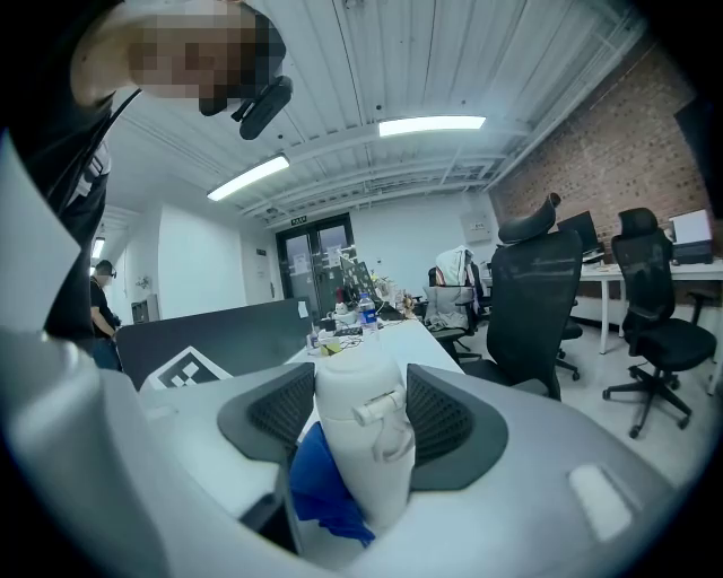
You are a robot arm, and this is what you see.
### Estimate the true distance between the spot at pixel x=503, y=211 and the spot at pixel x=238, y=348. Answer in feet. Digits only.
13.4

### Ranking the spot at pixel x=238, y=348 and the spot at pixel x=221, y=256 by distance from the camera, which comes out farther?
spot at pixel x=221, y=256

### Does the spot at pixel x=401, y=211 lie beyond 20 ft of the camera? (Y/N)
N

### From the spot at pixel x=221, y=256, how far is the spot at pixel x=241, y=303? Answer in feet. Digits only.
2.7

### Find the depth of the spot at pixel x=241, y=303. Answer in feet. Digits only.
8.5

